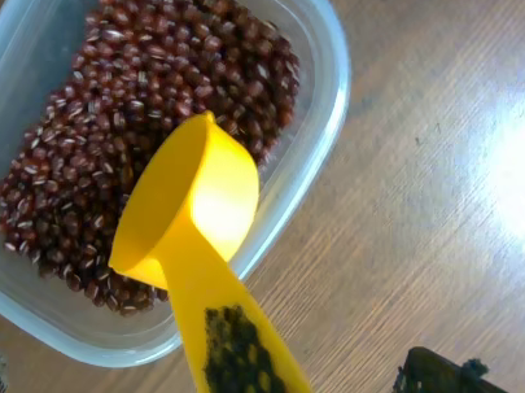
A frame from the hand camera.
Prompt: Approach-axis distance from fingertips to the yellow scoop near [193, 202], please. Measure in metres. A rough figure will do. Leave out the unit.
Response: 0.04

